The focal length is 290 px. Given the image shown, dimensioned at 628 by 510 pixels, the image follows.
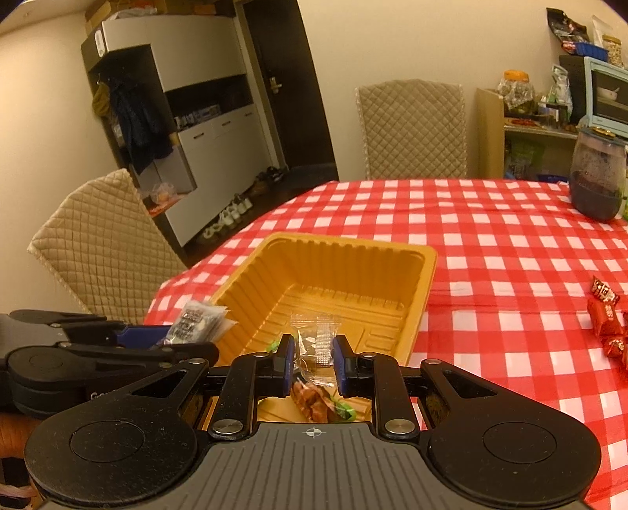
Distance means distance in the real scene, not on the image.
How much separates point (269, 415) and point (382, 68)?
1.384 m

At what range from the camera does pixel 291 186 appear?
285.2 centimetres

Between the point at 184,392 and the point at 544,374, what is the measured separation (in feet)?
0.990

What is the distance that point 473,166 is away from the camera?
1.180m

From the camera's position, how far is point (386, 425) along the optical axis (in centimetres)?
5.8

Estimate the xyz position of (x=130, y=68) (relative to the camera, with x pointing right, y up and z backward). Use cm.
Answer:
(-141.5, 156.5, -152.5)

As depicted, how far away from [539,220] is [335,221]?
0.369 meters

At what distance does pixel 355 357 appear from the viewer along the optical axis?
0.105m

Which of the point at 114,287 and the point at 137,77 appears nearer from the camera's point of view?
the point at 114,287

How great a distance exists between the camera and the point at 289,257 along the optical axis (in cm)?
38.2

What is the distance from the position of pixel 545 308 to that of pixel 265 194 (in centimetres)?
279.6

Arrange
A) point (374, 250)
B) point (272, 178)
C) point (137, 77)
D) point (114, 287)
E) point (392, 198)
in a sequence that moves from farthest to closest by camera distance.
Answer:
point (272, 178)
point (137, 77)
point (114, 287)
point (392, 198)
point (374, 250)

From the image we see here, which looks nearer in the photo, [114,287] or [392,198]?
[392,198]

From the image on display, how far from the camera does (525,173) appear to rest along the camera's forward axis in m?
1.047

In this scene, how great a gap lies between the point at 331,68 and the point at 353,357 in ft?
4.721

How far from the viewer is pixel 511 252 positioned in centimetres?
35.3

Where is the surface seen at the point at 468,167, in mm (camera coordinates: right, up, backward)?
(736, 491, -1187)

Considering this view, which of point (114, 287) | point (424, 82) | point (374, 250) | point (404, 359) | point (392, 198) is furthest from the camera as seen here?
point (424, 82)

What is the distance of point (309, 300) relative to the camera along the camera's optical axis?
368 mm

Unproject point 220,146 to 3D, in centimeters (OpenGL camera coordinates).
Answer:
(-83.3, 111.9, -237.1)

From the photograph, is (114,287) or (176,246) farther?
(176,246)

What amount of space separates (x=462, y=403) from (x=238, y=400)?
0.186 ft

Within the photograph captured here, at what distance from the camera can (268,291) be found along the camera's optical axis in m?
0.367
